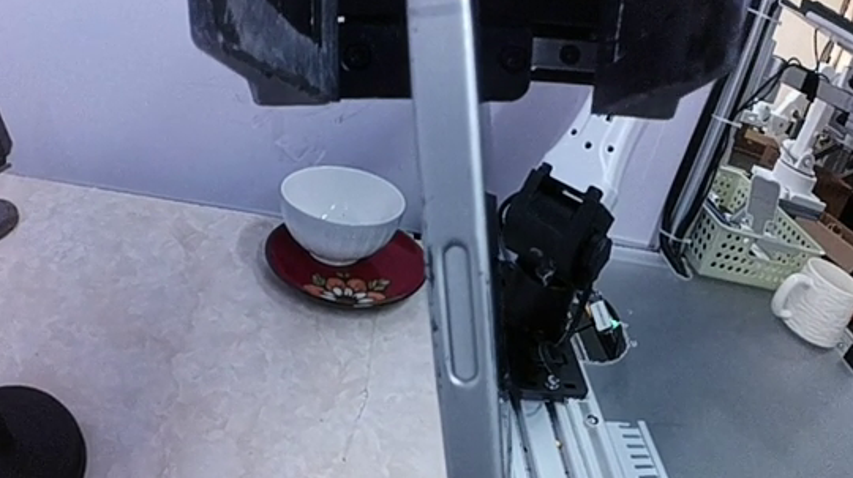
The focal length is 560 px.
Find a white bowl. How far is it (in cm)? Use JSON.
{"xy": [349, 231], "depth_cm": 47.4}
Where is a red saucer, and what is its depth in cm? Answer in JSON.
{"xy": [384, 278], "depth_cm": 52.9}
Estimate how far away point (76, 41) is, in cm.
51.8
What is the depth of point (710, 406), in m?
0.49
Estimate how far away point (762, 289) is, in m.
0.73
